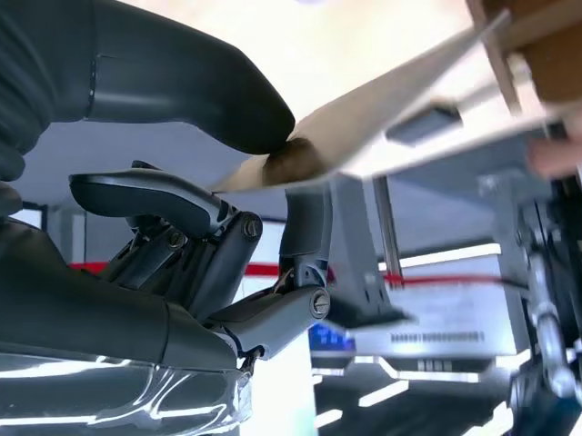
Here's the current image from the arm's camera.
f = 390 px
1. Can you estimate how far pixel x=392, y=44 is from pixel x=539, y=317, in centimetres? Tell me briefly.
The vector from pixel x=539, y=317 to pixel x=392, y=44 has a length of 180.4 cm.
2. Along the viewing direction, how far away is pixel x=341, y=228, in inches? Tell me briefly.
The camera is separated from pixel x=341, y=228 by 54.3 in.
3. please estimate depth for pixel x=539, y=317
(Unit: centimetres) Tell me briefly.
The distance from the camera to pixel x=539, y=317 is 167.5 cm.
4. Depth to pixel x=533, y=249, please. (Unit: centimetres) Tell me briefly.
The distance from the camera to pixel x=533, y=249 is 172.0 cm.
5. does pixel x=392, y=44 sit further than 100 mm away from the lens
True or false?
True.
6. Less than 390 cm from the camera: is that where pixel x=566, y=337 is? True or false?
True.
